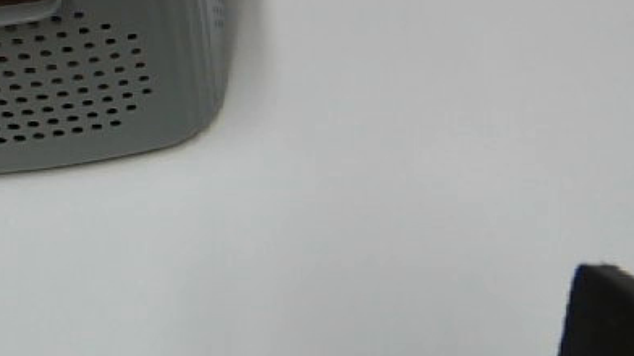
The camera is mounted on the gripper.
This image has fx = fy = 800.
The grey perforated basket located at (10, 70) — how far ahead of the fingertips along the approach axis? Answer in centimetres.
=> 26.5 cm ahead.
Find the left/right offset of the grey perforated basket located at (10, 70) relative to the tips of the gripper. Answer in centimetres.
=> 10.9 cm to the left, approximately.
